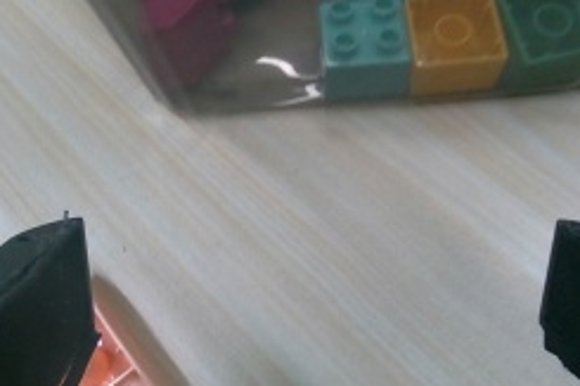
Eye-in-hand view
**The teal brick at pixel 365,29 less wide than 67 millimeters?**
yep

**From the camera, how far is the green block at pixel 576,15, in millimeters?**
It's about 167 millimeters away.

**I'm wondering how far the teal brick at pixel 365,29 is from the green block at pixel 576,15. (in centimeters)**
Straight line: 6.9 centimeters.

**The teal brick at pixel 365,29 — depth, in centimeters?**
Around 19.1 centimeters.

